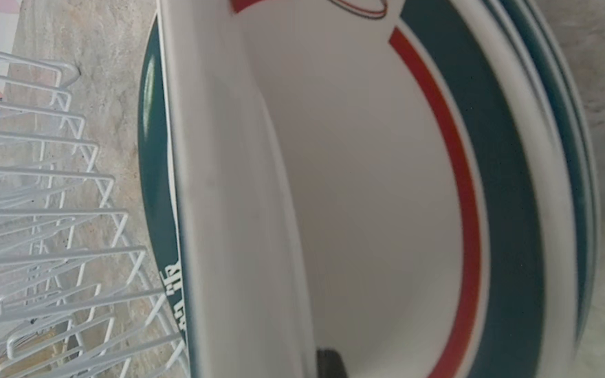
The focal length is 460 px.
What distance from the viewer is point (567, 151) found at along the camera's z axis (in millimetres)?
90

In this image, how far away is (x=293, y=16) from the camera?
138mm

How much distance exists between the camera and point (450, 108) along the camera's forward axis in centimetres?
10.5

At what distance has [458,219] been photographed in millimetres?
113

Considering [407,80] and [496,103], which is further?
[407,80]

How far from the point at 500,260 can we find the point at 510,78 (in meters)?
0.037

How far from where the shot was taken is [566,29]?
111 millimetres

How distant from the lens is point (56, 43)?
0.375 m

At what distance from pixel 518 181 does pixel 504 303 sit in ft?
0.086

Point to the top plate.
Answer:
(229, 202)

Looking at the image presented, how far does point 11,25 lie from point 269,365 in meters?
0.562

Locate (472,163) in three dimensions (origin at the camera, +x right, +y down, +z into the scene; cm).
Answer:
(3.8, -0.6, 10.4)

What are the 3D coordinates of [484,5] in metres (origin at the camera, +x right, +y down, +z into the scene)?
(0.036, -0.035, 0.089)

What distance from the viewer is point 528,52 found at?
0.296 ft

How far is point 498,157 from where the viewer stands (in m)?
0.097

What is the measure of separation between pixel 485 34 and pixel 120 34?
261mm
